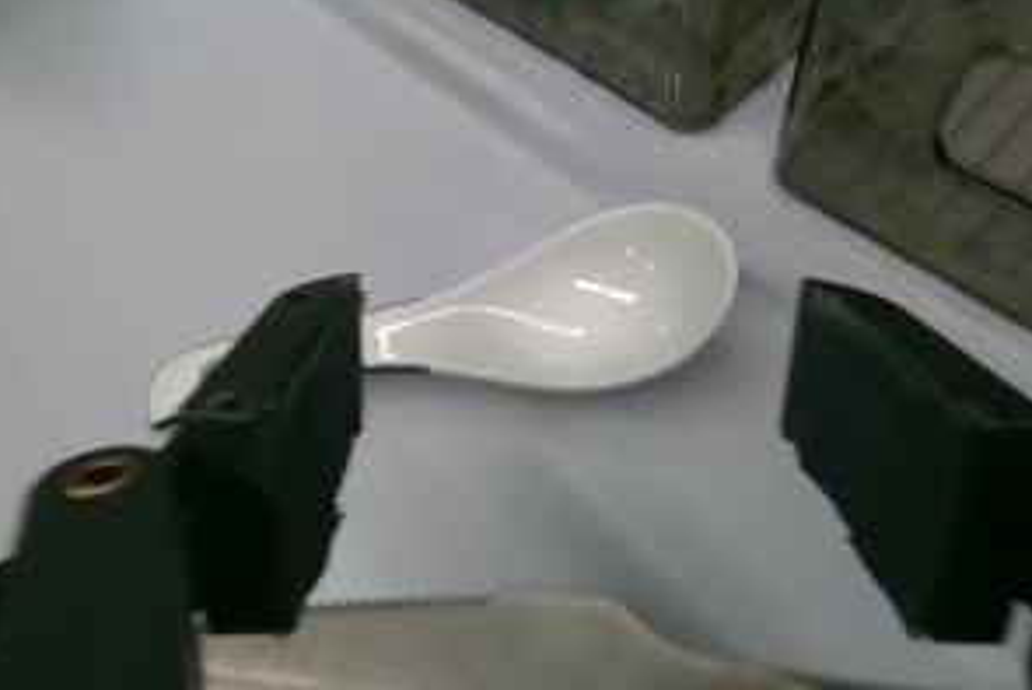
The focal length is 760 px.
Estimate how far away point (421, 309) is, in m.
0.170
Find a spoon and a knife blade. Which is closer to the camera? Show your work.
Spoon: at (582, 299), depth ≈ 16.8 cm
Knife blade: at (460, 639), depth ≈ 14.0 cm
Comparison: 14.0 < 16.8
Answer: knife blade
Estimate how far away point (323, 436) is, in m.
0.080
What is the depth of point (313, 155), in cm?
21.9
